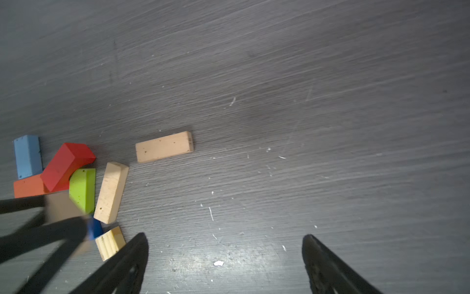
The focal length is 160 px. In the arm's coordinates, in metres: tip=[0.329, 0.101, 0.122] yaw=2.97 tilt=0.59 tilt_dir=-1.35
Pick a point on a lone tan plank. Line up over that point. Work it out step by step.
Lone tan plank: pixel (164, 147)
Where the gripper would land: (247, 198)
Offset right in the picture ≈ -0.102 m
Offset up in the picture ≈ 0.060 m
Picture right, in the arm's axes = (cos(yaw), sin(yaw)) = (cos(2.97), sin(2.97)) = (-0.985, 0.171)
Picture up, in the arm's axes = (-sin(yaw), cos(yaw)) = (-0.171, -0.985)
Move = offset right × picture right + offset up × picture up = -0.102 × (-0.985, 0.171) + 0.060 × (-0.171, -0.985) = (0.090, -0.077) m
Target = tip + move = (0.329, 0.101) + (0.090, -0.077) = (0.419, 0.024) m
Length of the move = √(0.090² + (-0.077)²) = 0.118 m
Already lined up (within 0.02 m)? 0.118 ≥ 0.02, so no
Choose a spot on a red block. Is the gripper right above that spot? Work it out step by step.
Red block: pixel (67, 165)
Where the gripper would land: (247, 198)
Offset right in the picture ≈ -0.236 m
Offset up in the picture ≈ 0.038 m
Picture right, in the arm's axes = (cos(yaw), sin(yaw)) = (cos(2.97), sin(2.97)) = (-0.985, 0.171)
Picture up, in the arm's axes = (-sin(yaw), cos(yaw)) = (-0.171, -0.985)
Move = offset right × picture right + offset up × picture up = -0.236 × (-0.985, 0.171) + 0.038 × (-0.171, -0.985) = (0.226, -0.078) m
Target = tip + move = (0.329, 0.101) + (0.226, -0.078) = (0.555, 0.023) m
Length of the move = √(0.226² + (-0.078)²) = 0.239 m
Lined up (within 0.02 m)? 0.239 ≥ 0.02, so no
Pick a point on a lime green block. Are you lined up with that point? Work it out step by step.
Lime green block: pixel (82, 189)
Where the gripper would land: (247, 198)
Offset right in the picture ≈ -0.229 m
Offset up in the picture ≈ 0.006 m
Picture right, in the arm's axes = (cos(yaw), sin(yaw)) = (cos(2.97), sin(2.97)) = (-0.985, 0.171)
Picture up, in the arm's axes = (-sin(yaw), cos(yaw)) = (-0.171, -0.985)
Move = offset right × picture right + offset up × picture up = -0.229 × (-0.985, 0.171) + 0.006 × (-0.171, -0.985) = (0.225, -0.045) m
Target = tip + move = (0.329, 0.101) + (0.225, -0.045) = (0.554, 0.056) m
Length of the move = √(0.225² + (-0.045)²) = 0.229 m
Lined up (within 0.02 m)? 0.229 ≥ 0.02, so no
